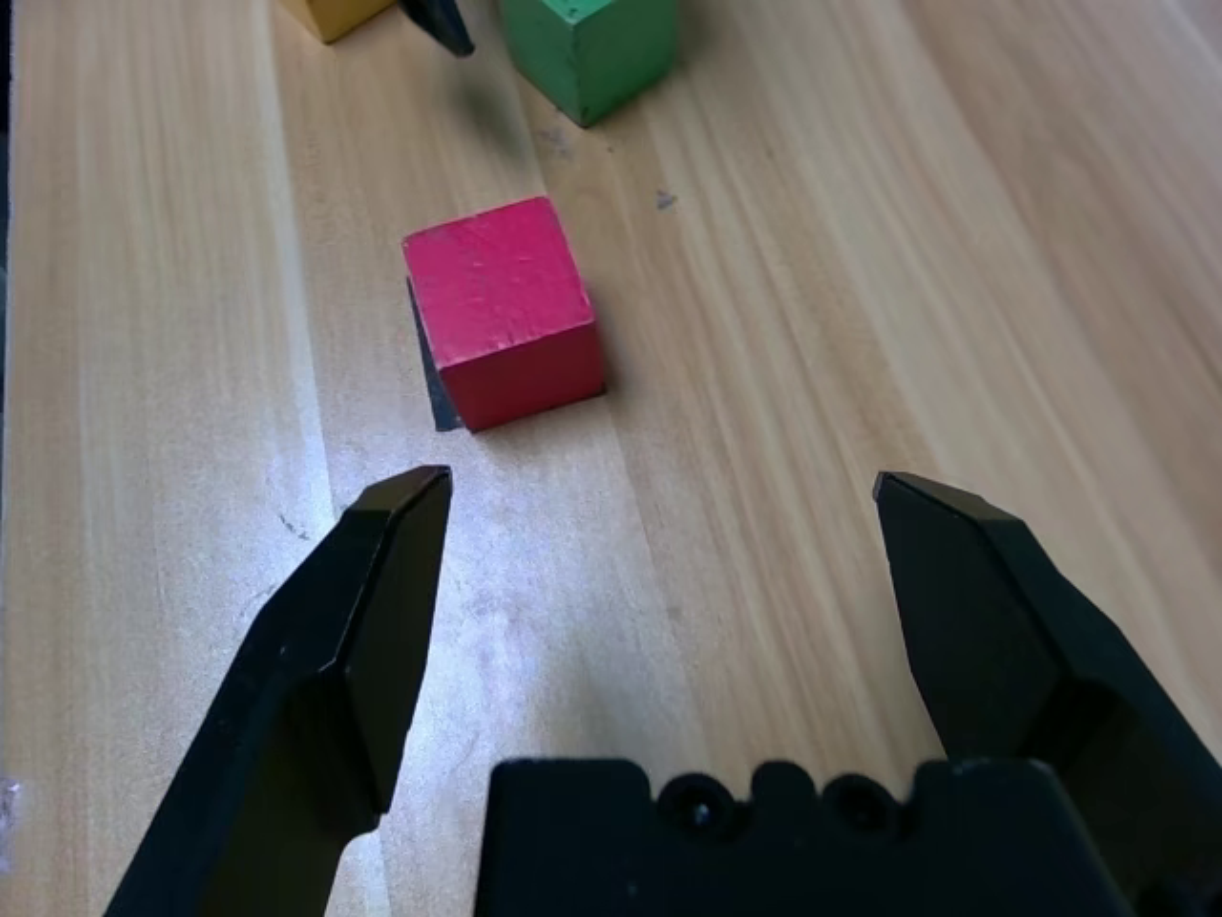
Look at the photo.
Give me the range from the camera to the red block.
A. 178 mm
B. 94 mm
-> A. 178 mm
the red block, width
A. 19 mm
B. 40 mm
-> B. 40 mm
